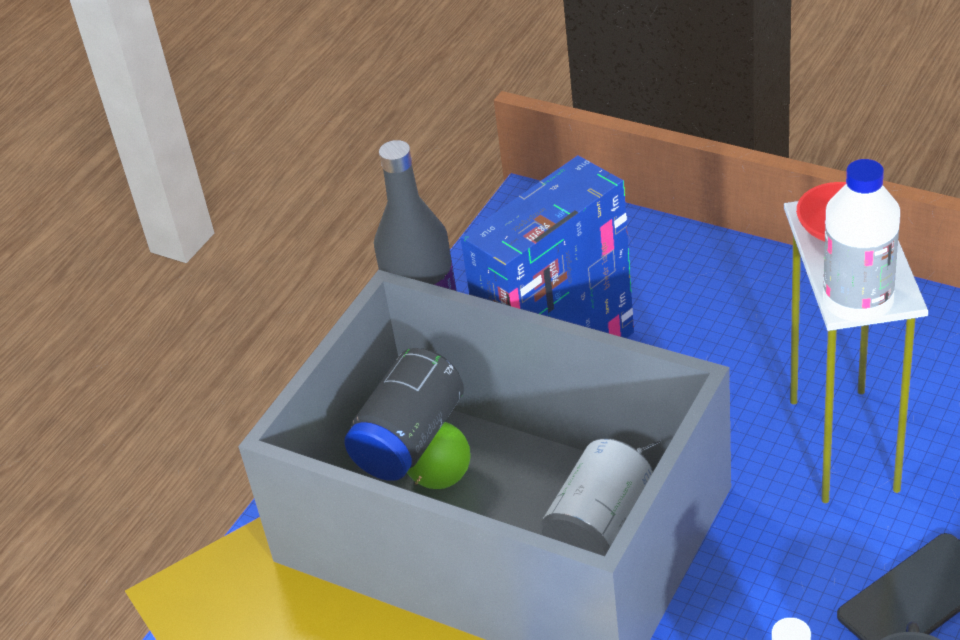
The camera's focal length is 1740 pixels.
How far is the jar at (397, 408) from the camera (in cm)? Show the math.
Real size ≈ 7.1 cm
Endpoints: (374, 392), (434, 435)
Apparent size = sqrt((434 - 374)^2 + (435 - 392)^2) = 74 px
Depth = focal length * real size / apparent size = 1740 * 7.1 / 74 = 166.9 cm
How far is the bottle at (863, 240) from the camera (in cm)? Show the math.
Real size ≈ 6.0 cm
Endpoints: (825, 238), (897, 242)
Apparent size = sqrt((897 - 825)^2 + (242 - 238)^2) = 72 px
Depth = focal length * real size / apparent size = 1740 * 6.0 / 72 = 145.0 cm
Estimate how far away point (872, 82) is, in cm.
356.1
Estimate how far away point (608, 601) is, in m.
1.483
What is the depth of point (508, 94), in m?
2.063
